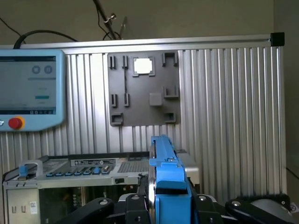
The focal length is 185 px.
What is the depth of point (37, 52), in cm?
50.4
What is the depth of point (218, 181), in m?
0.56
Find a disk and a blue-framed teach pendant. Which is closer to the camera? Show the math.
Disk: pixel (169, 182), depth: about 10.0 cm
Blue-framed teach pendant: pixel (28, 89), depth: about 51.0 cm
Compare the depths: 10.0 < 51.0
Answer: disk
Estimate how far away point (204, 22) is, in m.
1.39
